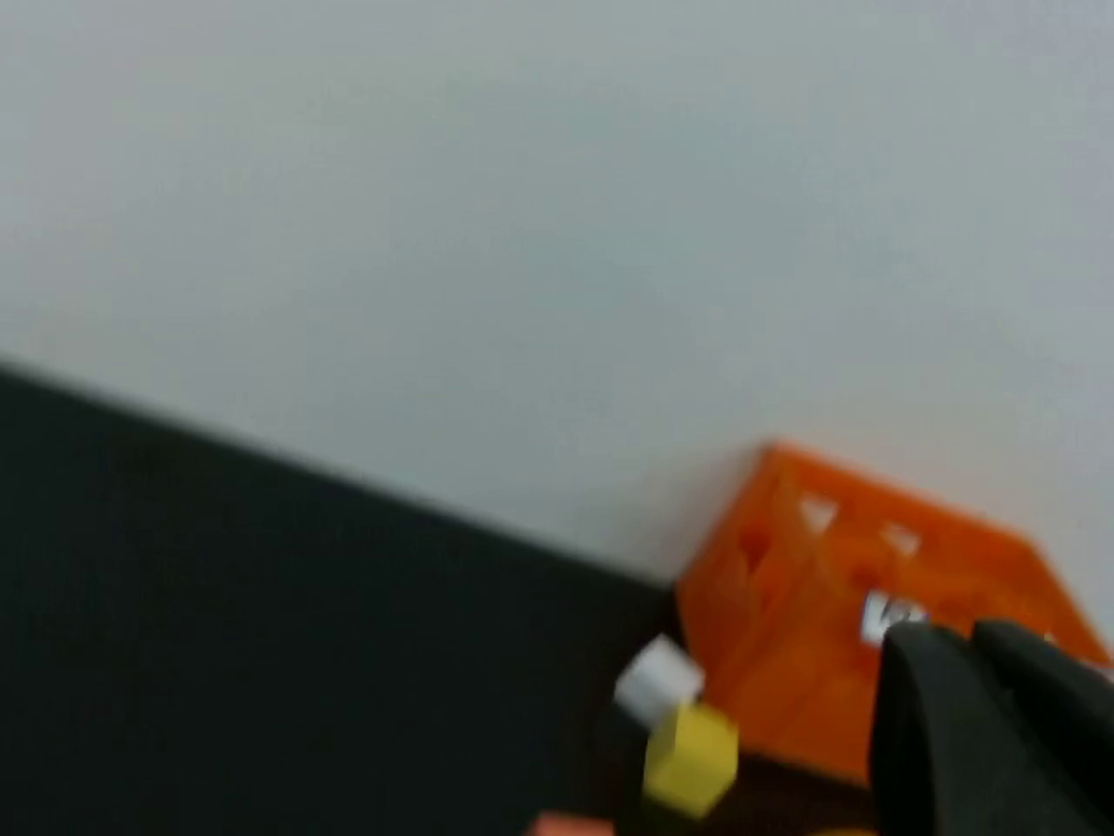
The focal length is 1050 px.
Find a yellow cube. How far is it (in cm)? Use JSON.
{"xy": [693, 744], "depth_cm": 55.3}
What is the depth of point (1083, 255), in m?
0.60
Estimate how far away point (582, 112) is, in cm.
55.2
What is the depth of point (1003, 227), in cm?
59.1
